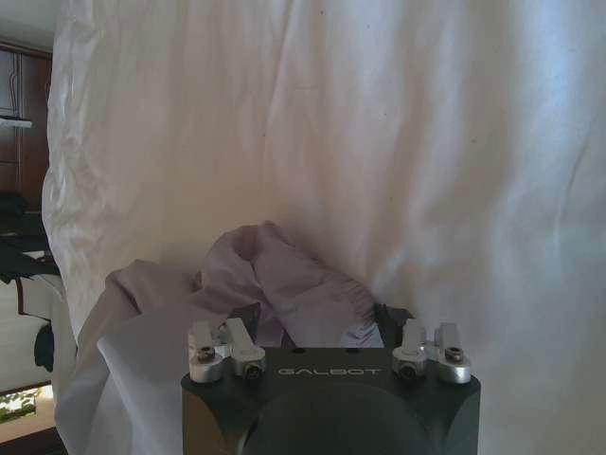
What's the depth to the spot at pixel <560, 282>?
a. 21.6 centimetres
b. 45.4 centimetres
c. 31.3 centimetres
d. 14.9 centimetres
d
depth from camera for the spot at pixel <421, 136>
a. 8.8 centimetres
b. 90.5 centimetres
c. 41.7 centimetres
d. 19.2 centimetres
d
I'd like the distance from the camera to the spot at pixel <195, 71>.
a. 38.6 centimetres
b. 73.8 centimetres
a
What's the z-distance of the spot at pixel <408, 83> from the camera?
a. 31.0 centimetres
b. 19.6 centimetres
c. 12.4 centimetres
b
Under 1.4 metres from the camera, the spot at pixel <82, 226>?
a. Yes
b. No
a
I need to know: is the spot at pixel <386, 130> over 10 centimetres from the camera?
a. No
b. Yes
b
